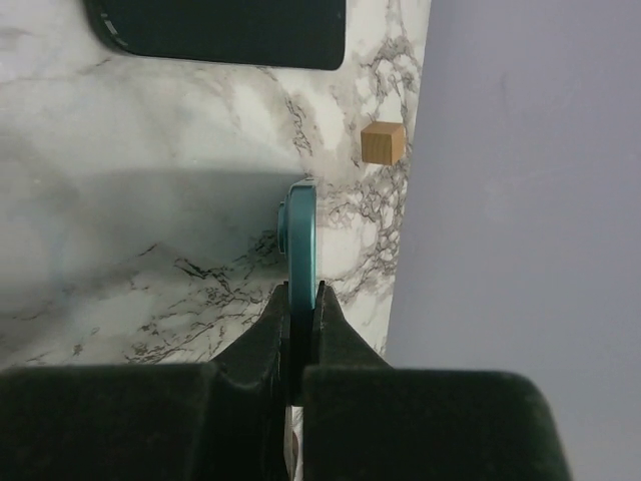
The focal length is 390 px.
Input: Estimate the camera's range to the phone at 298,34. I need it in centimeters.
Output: Approx. 19.5 cm.
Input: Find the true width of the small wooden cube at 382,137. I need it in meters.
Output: Approx. 0.034 m.
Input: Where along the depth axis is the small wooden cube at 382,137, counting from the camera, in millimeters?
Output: Approx. 288 mm.
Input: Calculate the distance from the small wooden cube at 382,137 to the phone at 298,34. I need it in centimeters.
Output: Approx. 11.1 cm.
